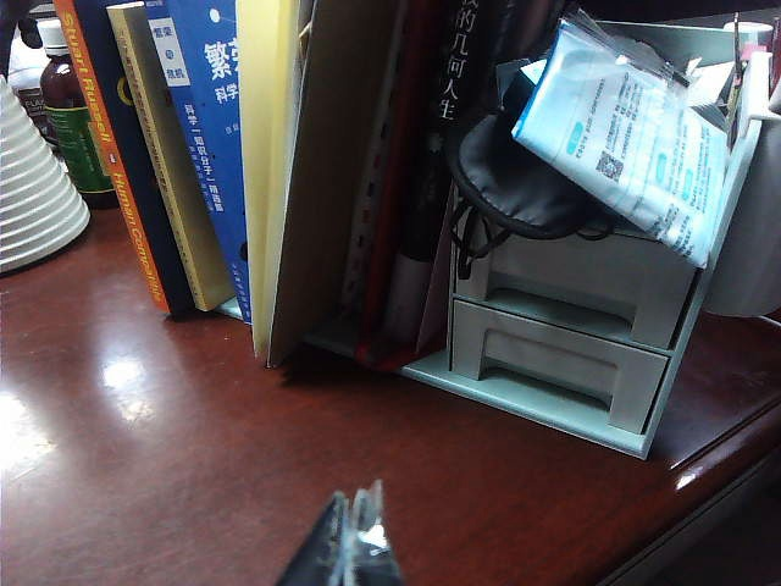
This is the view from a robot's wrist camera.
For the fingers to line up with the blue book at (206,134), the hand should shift 4 inches to the left.
